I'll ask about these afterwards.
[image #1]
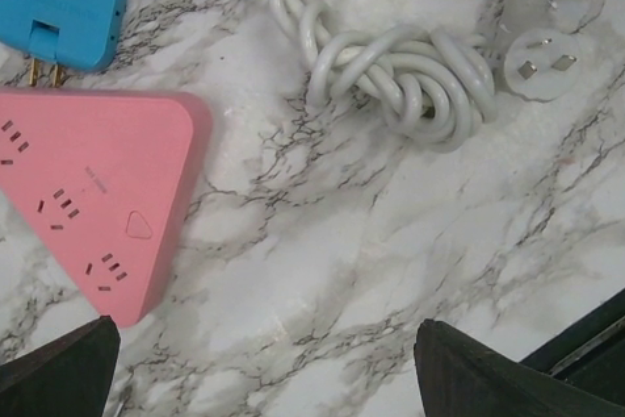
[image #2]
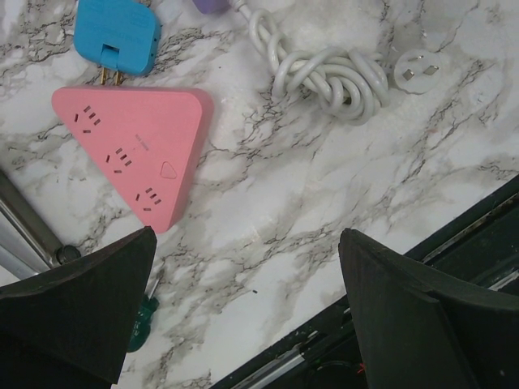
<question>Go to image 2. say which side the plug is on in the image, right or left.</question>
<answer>right</answer>
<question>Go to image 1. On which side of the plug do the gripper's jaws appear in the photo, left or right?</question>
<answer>left</answer>
